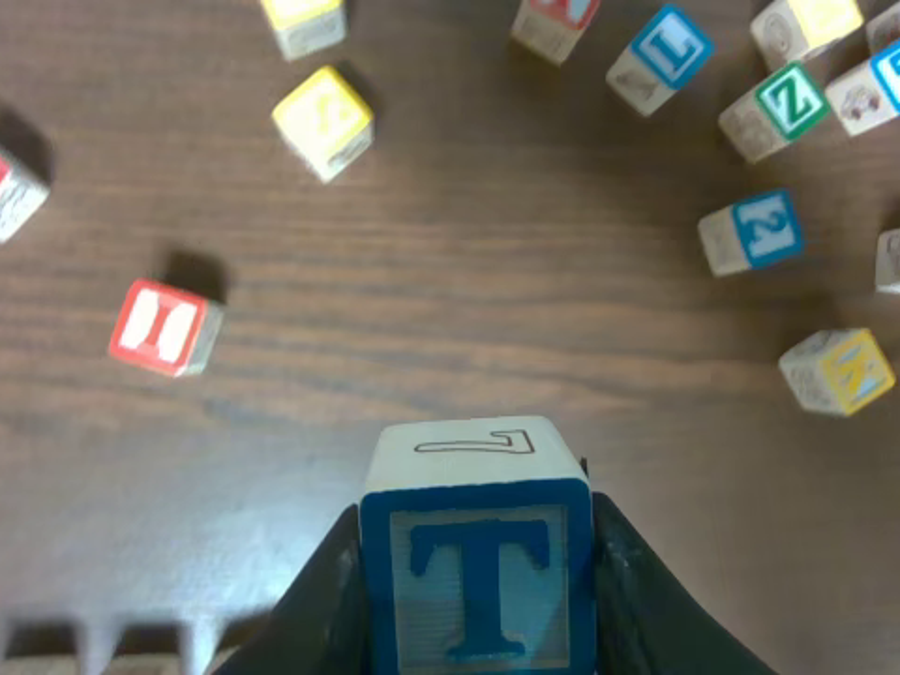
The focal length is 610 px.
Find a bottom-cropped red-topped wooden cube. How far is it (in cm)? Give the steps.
Pixel: (167, 325)
Edges: (153, 369), (179, 291)
Size in pixels = √((179 − 153)² + (369 − 291)²) = 82 px
Actual size ≈ 3.3 cm
Distance from the camera = focal length × actual size / size in pixels = 610 × 3.3 / 82 = 24.5 cm
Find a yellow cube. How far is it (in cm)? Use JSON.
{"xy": [314, 34], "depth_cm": 26.7}
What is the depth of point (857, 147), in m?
0.316
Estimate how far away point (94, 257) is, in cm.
26.7
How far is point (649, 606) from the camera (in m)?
0.063
